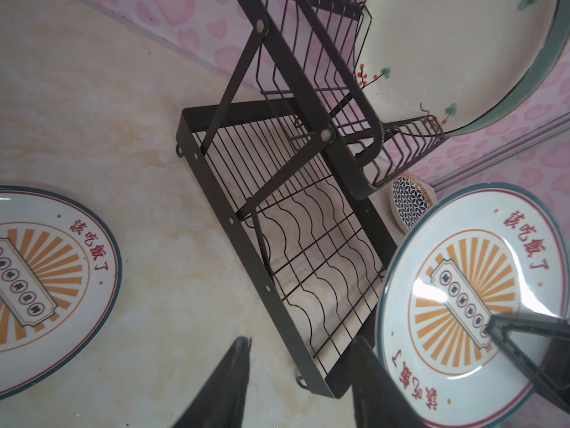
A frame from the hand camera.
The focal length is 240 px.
Q1. What's the distance from my viewpoint to point [553, 240], in centimeters?
A1. 19.9 cm from the camera.

Q2. Tell me which of point [192, 49] and point [154, 156] is more distant from the lens.
A2. Looks like point [192, 49].

Q3. dist point [53, 101] to point [192, 49], in centimeters?
A3. 25.4 cm

Q4. What distance separates point [23, 363] from the camera, in centimeters?
A4. The depth is 22.5 cm.

Q5. Does point [53, 101] appear closer to the camera than point [374, 232] in this picture?
A5. Yes

Q6. What is the depth value of point [331, 309], in centimeters?
A6. 42.1 cm.

